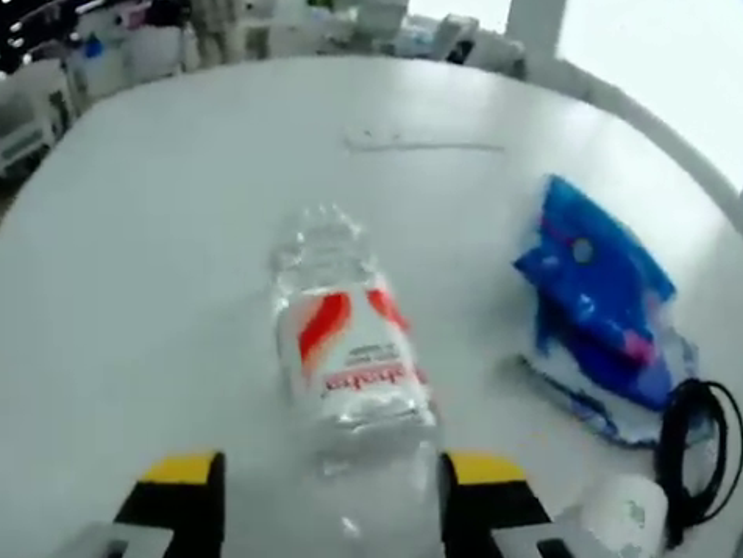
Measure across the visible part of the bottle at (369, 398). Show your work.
True span ≈ 4.2 cm
Edges: (300, 412), (427, 387)
Span in the image = √((427 − 300)² + (412 − 387)²) = 129 px
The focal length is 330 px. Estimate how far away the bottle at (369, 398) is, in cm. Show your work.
Distance = focal length × true span ÷ span in the image = 330 × 4.2 ÷ 129 = 10.7 cm
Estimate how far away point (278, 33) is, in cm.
196.6
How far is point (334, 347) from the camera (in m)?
0.110
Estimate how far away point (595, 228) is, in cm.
14.9
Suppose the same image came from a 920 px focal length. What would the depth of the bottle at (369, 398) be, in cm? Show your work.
Distance = focal length × true span ÷ span in the image = 920 × 4.2 ÷ 129 = 30.0 cm
